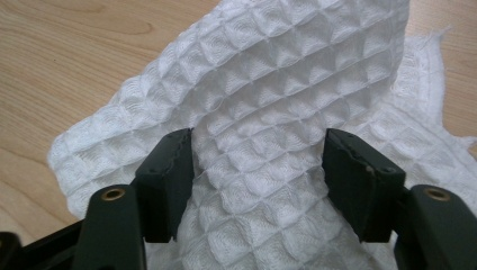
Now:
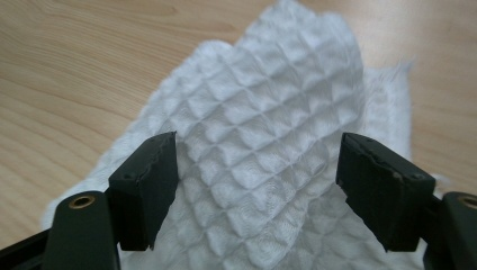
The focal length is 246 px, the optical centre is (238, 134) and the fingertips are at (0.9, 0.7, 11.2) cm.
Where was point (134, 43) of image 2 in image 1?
[95, 70]
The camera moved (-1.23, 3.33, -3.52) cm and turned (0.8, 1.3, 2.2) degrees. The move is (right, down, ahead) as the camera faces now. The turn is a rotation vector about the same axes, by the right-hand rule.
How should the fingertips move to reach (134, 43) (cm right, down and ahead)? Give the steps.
Same point in image 1: (95, 70)
Lens distortion: small
Without the rotation = (95, 70) rotated by (-0.8, -1.3, -2.2) degrees = (86, 78)
Parallax in x = 86 - 134 = -48 px
Pixels from centre = 86 - 238 = -152 px
Depth = (focal length * move right - pixels from centre * move ahead) / parallax = (246 * (-1.23) - (-152) * (-3.52)) / (-48) = (-302.58 - 535.04) / (-48) = -837.62 / (-48) = 17.5 cm
Right of the camera = (x - centre x) * depth / focal length = (134 - 238) * 17.5 / 246 = -7.4 cm
Down from the camera = (y - centre y) * depth / focal length = (43 - 134) * 17.5 / 246 = -6.5 cm
From the fingertips = (right, down, depth) - fingertips = (-7.4, -6.5, 17.5) - (0.9, 0.7, 11.2) = (-8.3, -7.2, 6.3) cm
Between the fingers? no
